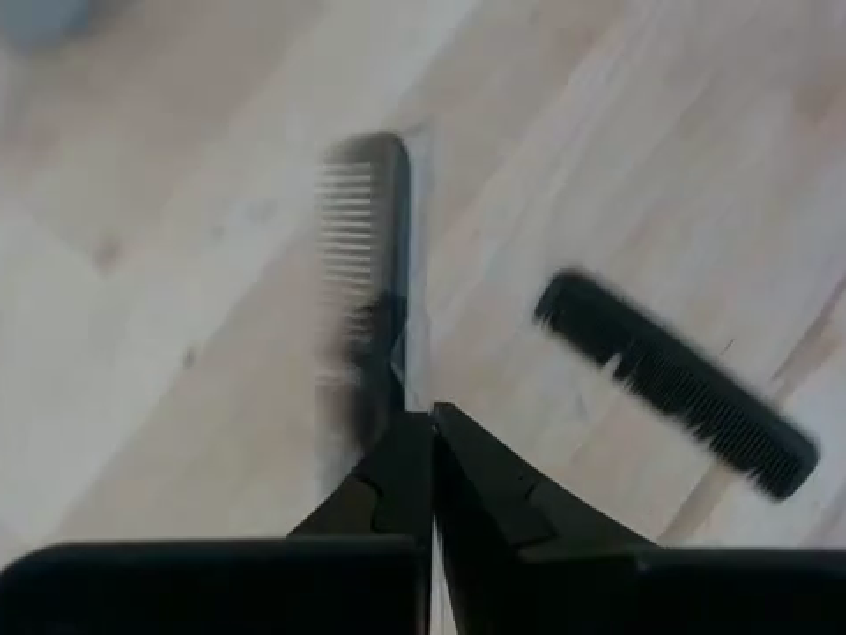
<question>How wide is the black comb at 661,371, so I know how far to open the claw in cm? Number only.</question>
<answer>2.8</answer>
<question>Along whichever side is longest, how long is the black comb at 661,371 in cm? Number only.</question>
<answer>12.9</answer>
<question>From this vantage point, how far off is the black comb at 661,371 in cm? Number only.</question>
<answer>22.5</answer>
